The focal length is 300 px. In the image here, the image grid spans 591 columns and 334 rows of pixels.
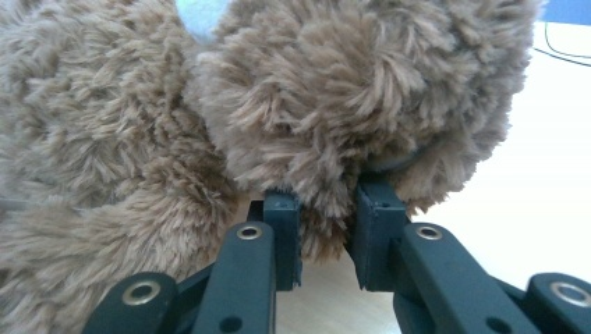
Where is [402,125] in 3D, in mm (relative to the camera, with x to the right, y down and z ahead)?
(28, -11, 80)

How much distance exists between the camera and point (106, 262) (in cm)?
10.4

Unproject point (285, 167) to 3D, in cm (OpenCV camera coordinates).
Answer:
(-0.3, 0.0, 8.4)

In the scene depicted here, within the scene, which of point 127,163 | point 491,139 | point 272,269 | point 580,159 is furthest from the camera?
point 580,159

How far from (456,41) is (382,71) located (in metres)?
0.02

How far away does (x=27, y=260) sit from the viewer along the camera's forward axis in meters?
0.10

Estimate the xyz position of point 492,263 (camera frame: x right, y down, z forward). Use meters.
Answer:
(0.125, 0.060, 0.188)

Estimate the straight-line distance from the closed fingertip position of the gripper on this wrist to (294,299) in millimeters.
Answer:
100

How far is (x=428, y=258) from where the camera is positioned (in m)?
0.06

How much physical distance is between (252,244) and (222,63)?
0.05m

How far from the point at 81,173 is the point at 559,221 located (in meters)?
0.28

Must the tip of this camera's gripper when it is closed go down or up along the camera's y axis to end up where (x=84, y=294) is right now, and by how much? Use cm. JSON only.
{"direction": "down", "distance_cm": 3.4}

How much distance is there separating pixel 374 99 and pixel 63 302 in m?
0.12

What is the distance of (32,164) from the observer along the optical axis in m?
0.11

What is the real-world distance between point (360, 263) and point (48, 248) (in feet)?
0.34

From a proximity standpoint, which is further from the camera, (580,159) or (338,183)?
(580,159)

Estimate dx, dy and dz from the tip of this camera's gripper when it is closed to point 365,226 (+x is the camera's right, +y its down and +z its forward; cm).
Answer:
(1.0, 0.7, -3.3)

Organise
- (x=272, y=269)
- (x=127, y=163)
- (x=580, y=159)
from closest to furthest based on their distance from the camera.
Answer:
(x=272, y=269), (x=127, y=163), (x=580, y=159)

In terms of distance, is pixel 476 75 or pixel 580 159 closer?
pixel 476 75

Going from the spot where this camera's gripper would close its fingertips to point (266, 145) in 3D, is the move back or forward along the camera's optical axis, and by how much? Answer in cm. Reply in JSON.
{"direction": "back", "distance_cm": 2.8}

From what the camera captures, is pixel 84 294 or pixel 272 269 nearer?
pixel 272 269

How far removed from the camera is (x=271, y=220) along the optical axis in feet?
0.26

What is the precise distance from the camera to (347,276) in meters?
0.19

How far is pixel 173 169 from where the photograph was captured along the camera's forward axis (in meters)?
0.12

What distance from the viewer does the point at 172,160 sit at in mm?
121

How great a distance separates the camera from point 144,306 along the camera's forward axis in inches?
2.09
